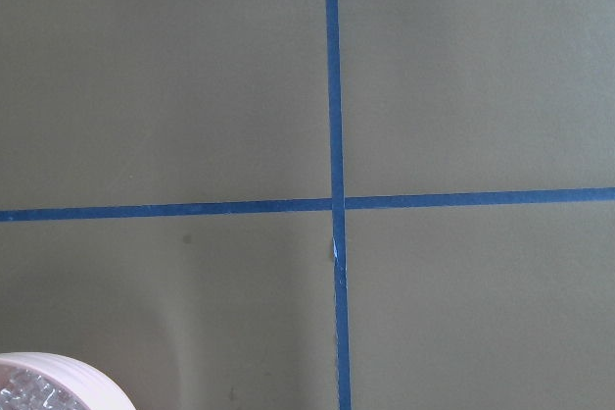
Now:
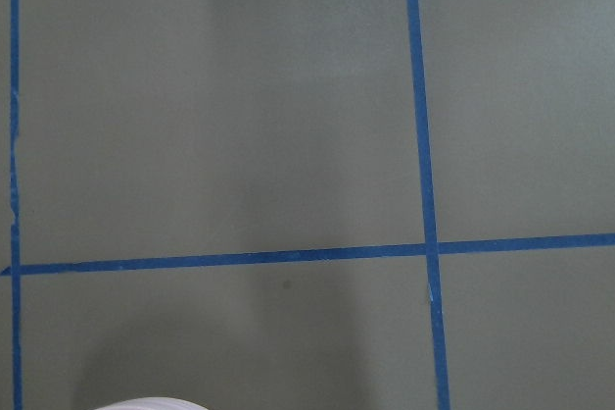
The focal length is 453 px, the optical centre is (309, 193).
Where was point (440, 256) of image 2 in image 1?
[346, 211]
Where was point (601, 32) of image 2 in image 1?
out of view
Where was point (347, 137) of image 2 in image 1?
[255, 85]
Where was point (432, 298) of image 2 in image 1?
[336, 254]
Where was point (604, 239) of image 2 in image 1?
[511, 197]
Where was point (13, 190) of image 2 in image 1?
out of view
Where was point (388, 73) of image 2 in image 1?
[300, 17]
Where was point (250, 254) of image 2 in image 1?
[149, 206]
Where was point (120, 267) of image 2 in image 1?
[11, 217]
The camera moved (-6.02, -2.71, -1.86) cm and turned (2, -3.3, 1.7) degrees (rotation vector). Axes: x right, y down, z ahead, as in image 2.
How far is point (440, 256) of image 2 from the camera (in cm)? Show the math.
Same point in image 1: (346, 211)
Lens distortion: small
Corrected for the turn = (346, 211) rotated by (-2, 3.3, -1.7) degrees = (373, 226)
Shift in x = 373 − 440 = -67 px
Pixels from centre = 373 − 309 = 64 px
Depth = (focal length × move right − pixels from centre × move ahead) / shift = (453 × (-6.02) − 64 × (-1.86)) / (-67) = (-2727.06 − (-119.04)) / (-67) = -2608.02 / (-67) = 38.9 cm
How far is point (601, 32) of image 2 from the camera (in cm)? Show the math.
Same point in image 1: out of view, so can't triangulate
Estimated depth ≈ 38.2 cm
